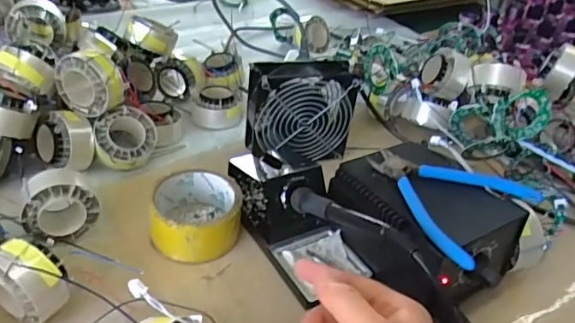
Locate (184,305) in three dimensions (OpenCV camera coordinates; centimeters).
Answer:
(-8.7, 12.2, 41.4)

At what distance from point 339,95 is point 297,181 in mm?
150

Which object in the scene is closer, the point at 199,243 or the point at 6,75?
the point at 199,243

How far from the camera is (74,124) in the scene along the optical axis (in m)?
0.524

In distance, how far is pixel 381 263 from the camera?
0.446 meters

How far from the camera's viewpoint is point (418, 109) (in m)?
0.645

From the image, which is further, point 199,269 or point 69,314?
point 199,269

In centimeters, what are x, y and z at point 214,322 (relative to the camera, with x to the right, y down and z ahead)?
(-6.0, 13.1, 39.8)

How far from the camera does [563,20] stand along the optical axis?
99.7cm

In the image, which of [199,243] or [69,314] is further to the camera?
[199,243]

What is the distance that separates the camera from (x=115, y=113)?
0.541 m

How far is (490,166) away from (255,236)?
331 mm

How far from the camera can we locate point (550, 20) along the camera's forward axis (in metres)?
0.984

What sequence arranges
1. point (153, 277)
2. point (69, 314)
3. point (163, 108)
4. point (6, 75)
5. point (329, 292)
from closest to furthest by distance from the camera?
point (329, 292)
point (69, 314)
point (153, 277)
point (6, 75)
point (163, 108)

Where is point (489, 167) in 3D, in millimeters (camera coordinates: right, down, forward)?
(257, 7, 621)

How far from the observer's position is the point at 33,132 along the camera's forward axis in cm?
52.2

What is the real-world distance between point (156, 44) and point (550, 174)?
51.7 centimetres

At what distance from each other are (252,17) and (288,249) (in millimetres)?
646

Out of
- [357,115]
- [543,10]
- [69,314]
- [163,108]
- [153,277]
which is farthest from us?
[543,10]

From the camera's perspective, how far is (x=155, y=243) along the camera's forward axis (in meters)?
0.463

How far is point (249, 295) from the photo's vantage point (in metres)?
0.430

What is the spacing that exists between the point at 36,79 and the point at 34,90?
0.039 feet

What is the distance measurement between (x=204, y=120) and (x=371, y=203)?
30.2 cm
